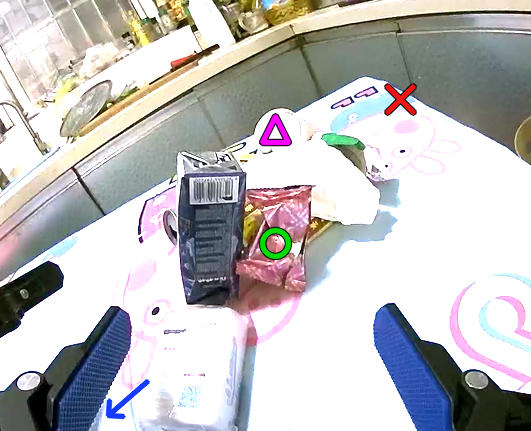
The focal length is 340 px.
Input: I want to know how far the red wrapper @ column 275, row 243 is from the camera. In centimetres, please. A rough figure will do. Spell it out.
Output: Twenty-six centimetres.
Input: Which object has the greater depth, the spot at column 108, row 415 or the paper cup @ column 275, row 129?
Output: The paper cup @ column 275, row 129.
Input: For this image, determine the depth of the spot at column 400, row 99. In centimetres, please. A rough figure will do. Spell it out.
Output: Forty-four centimetres.
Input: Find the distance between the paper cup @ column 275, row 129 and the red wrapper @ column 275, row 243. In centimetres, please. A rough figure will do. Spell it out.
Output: Thirteen centimetres.
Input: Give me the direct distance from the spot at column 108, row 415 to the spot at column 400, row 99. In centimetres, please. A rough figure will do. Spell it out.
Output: Fifty-one centimetres.
